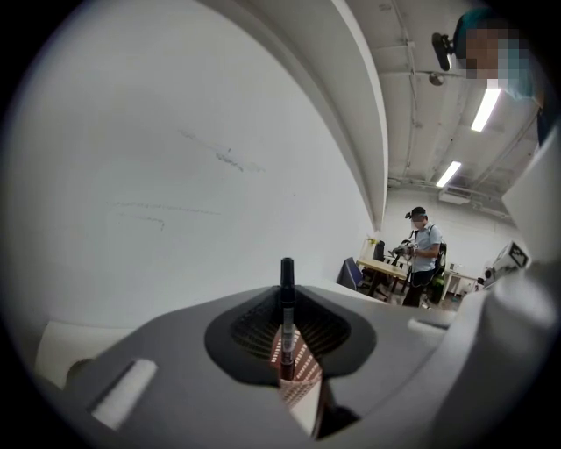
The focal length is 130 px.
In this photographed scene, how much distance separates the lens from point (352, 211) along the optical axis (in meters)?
0.813

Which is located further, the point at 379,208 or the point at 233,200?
the point at 379,208

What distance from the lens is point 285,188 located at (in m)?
0.301

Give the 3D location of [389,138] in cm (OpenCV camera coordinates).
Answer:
(212.7, -167.9, 192.8)

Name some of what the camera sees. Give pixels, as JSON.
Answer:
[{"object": "black marker", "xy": [287, 302]}]

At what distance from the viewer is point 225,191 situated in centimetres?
20.0

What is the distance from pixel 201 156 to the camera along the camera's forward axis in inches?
6.28

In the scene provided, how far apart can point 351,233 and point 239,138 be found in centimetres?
95.0

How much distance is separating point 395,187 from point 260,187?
518.2cm

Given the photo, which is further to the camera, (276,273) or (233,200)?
(276,273)

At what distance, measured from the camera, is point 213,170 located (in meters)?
0.178

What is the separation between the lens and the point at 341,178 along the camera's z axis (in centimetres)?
55.8

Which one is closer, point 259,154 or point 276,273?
point 259,154

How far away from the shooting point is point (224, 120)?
0.551ft

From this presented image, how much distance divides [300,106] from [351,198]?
61.8 cm

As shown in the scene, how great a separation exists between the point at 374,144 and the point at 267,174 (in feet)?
2.159

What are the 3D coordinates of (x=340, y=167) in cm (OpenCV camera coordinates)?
(25.6, -24.5, 53.2)

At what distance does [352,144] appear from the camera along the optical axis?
0.608m
